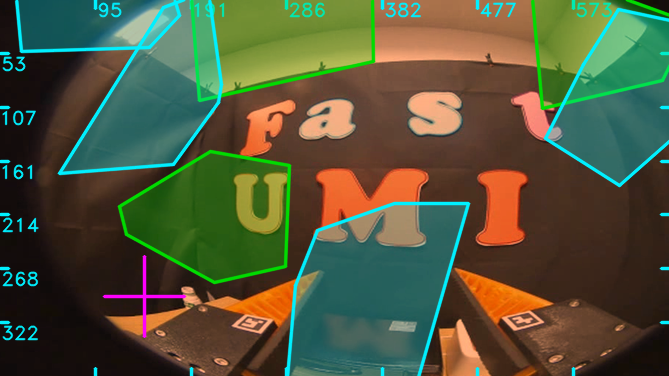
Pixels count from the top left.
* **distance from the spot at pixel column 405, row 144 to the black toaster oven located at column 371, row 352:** 0.709 metres.
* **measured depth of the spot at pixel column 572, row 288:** 0.433 metres.
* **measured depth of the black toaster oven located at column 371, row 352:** 0.412 metres.
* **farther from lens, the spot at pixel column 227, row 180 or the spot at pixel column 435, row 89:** The spot at pixel column 227, row 180.
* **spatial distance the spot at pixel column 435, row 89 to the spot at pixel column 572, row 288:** 0.987 metres.
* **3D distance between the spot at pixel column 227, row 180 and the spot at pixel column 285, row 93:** 0.542 metres.
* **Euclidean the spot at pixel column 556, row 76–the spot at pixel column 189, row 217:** 1.914 metres.
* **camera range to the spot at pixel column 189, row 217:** 1.131 metres.
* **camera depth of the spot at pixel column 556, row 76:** 0.565 metres.
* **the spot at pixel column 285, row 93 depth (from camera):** 1.055 metres.
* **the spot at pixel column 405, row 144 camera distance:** 0.771 metres.
